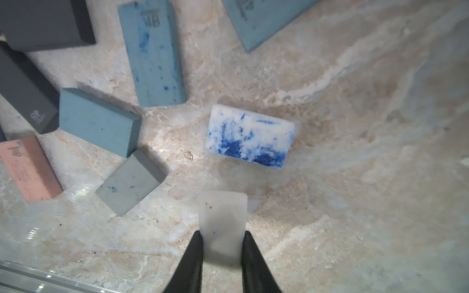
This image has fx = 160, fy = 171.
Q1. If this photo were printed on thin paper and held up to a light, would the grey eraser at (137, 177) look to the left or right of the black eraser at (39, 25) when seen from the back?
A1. left

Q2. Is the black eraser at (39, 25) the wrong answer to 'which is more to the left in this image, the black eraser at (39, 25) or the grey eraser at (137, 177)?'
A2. no

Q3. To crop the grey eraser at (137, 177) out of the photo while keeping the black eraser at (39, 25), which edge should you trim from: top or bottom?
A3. bottom

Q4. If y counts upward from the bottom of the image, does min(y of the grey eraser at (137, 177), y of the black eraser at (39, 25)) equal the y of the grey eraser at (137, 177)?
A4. yes

